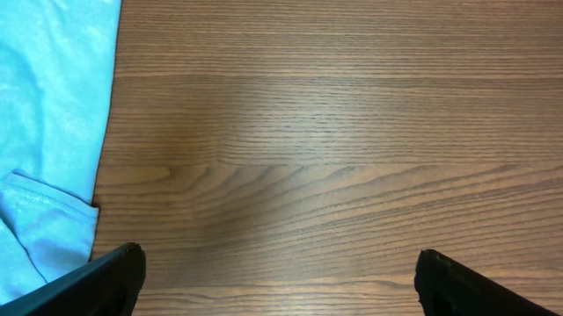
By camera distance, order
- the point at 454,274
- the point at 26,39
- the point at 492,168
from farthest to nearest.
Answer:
the point at 492,168 > the point at 26,39 > the point at 454,274

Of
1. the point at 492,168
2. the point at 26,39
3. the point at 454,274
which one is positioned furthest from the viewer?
the point at 492,168

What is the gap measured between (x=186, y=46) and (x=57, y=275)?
0.24 m

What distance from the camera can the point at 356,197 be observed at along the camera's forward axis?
30.0 centimetres

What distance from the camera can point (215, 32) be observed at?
27.7cm

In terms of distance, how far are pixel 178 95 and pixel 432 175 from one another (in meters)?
0.28

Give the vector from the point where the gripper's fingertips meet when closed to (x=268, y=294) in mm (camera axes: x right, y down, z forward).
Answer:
(-13, 107, 200)

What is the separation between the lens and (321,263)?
300mm

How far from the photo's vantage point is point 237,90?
0.28 meters

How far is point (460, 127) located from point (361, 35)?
0.15m

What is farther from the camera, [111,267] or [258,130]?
[258,130]

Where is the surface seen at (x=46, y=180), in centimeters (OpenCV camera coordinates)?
(-21.8, 2.0, 26.1)

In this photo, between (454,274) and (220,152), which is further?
(220,152)

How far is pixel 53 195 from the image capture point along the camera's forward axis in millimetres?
261

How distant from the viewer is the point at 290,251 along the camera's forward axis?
0.970 ft

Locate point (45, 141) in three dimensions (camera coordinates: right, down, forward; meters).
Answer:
(-0.218, -0.016, 0.260)

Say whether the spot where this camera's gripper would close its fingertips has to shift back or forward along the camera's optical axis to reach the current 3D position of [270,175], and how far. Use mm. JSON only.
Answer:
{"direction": "forward", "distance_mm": 194}

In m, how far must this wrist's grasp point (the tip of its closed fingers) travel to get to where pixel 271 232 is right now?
0.20

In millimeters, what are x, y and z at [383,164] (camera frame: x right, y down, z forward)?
(107, 6, 301)

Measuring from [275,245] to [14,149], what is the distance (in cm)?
25.4

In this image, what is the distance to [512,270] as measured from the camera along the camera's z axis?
0.32 meters

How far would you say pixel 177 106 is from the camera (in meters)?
0.28

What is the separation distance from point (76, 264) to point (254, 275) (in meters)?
0.17

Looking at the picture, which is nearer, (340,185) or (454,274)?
(454,274)

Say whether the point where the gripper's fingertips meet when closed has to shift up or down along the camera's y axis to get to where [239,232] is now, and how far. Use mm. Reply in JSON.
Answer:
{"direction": "down", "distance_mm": 41}

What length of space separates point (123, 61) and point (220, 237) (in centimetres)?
19.5

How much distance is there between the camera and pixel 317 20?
287 mm
